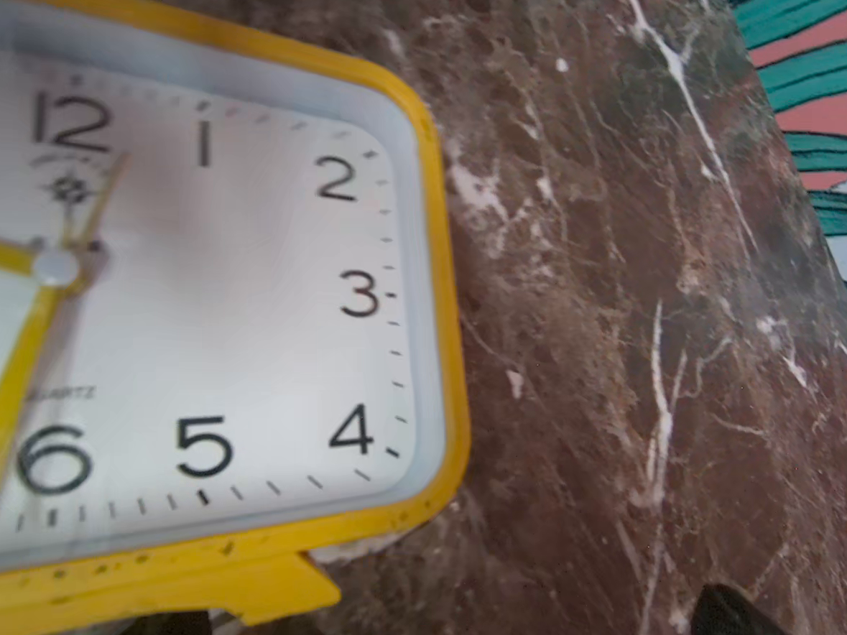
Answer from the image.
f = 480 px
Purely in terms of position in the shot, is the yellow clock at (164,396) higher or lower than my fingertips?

higher

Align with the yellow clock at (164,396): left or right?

left

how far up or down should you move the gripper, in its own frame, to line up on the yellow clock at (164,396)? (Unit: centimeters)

up: 2.4

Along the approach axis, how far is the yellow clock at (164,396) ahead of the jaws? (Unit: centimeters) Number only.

3.3

